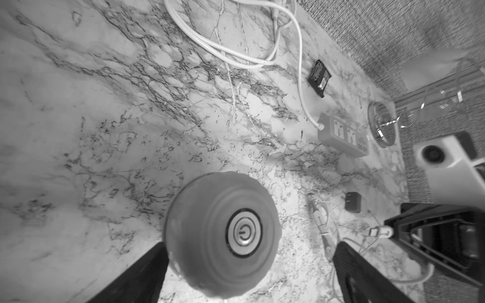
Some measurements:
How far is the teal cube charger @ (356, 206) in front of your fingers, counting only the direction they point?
approximately 20.7 cm

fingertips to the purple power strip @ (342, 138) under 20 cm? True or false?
false

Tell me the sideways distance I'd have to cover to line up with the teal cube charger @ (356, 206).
22.6 cm to the right

